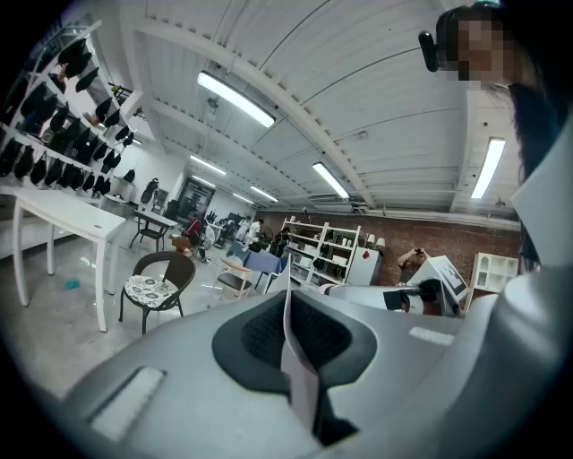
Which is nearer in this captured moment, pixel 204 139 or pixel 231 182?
pixel 204 139

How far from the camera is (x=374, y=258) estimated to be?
8.196ft

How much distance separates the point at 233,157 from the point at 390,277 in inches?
199.85

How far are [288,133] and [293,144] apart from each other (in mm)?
293

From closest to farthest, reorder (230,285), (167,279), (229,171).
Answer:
1. (167,279)
2. (230,285)
3. (229,171)

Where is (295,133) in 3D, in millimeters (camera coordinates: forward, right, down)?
(2041, 122, -1576)

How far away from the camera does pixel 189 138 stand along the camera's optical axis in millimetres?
2860

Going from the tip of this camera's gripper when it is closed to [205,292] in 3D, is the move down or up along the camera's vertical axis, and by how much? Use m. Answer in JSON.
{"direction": "down", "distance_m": 0.914}

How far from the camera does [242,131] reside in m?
2.318

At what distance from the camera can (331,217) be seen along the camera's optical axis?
14.336ft

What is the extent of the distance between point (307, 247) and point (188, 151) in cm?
488.1

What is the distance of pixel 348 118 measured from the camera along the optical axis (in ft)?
4.736

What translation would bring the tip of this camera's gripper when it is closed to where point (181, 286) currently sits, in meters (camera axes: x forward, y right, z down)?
(0.704, -0.818, 0.405)

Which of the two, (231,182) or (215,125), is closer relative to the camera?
(215,125)

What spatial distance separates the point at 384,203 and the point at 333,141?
2.259 meters

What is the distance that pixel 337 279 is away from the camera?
299.7cm

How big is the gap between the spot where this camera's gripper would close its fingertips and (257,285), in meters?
2.756

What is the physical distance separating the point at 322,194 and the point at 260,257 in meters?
2.541

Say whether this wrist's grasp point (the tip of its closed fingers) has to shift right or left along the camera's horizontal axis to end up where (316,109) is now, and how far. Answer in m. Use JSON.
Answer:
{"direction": "right", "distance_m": 0.368}

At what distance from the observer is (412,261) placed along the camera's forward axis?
1.778m

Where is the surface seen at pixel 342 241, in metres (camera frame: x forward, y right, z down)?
(3.393, 1.405, 0.415)

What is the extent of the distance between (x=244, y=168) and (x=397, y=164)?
3992 mm

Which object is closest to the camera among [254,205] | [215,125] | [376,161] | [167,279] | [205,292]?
[167,279]

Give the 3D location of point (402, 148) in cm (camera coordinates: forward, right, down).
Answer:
(147.4, 166.5, -113.5)

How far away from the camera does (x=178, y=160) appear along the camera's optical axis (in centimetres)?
382.2

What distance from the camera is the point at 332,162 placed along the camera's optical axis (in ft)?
8.116

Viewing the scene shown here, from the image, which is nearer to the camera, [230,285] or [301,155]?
[230,285]
